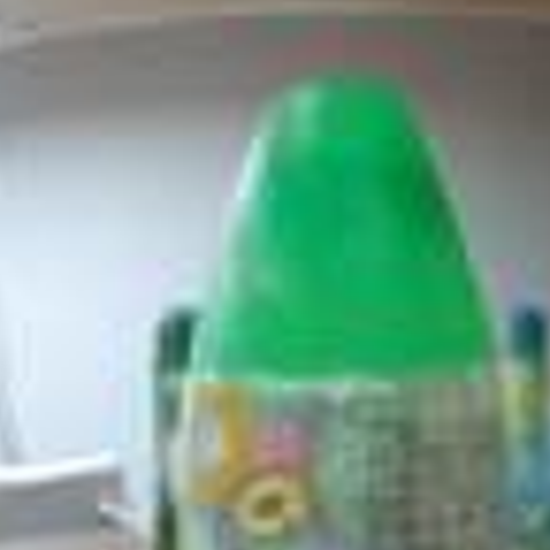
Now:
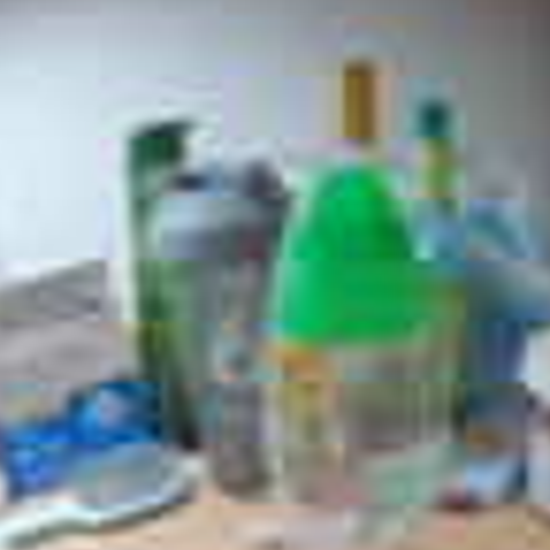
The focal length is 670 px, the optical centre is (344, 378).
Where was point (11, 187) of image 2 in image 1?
[34, 348]
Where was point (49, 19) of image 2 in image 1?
[88, 160]
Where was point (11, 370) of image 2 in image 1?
out of view
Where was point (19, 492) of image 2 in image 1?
out of view
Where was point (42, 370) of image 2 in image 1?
out of view
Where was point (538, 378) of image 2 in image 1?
out of view
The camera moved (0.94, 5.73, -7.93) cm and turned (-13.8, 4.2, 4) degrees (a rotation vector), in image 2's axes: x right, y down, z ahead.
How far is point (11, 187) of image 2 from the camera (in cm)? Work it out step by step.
Same point in image 1: (34, 348)
Lens distortion: too large to triangulate
Depth ≈ 60.8 cm
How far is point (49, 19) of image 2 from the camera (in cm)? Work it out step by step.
Same point in image 1: (88, 160)
Lens distortion: too large to triangulate
Depth ≈ 54.6 cm
